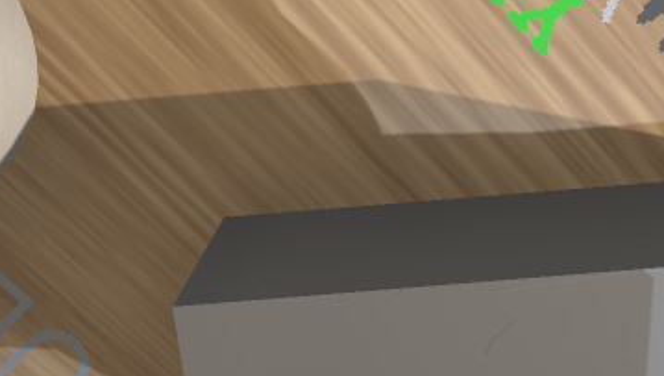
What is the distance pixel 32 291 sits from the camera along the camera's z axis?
0.526 ft

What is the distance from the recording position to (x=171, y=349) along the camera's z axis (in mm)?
162

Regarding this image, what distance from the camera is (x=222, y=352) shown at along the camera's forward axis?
120 mm

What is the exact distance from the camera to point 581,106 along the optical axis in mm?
145

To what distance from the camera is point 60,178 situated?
154 mm

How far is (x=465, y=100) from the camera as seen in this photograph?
0.146 metres

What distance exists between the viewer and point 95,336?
0.531 ft
